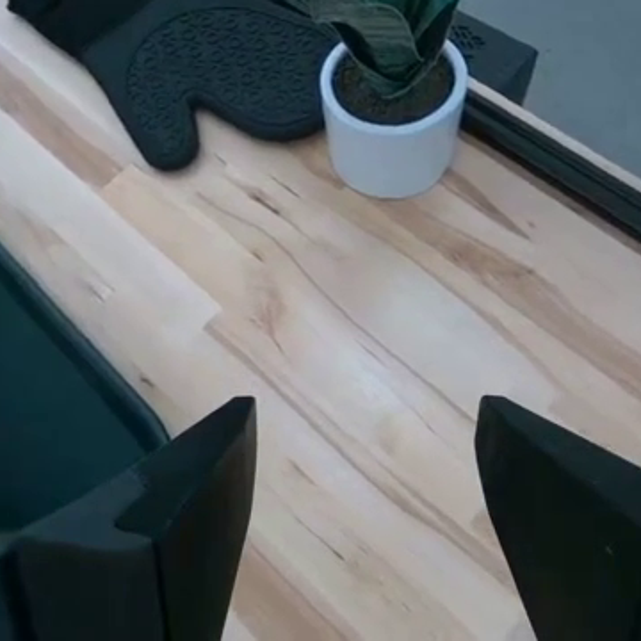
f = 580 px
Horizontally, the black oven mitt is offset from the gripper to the left.
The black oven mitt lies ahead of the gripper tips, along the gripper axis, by 431 mm.
